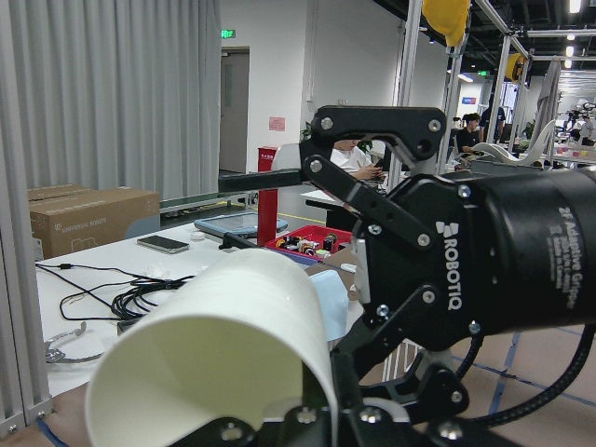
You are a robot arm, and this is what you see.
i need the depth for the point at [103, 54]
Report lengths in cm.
359.8 centimetres
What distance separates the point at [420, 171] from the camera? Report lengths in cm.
20.6 centimetres
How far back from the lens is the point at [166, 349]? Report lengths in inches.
6.5 inches
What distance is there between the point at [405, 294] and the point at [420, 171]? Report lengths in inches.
2.3 inches
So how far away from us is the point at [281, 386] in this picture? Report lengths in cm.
18.9 centimetres
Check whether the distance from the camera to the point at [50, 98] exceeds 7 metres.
No
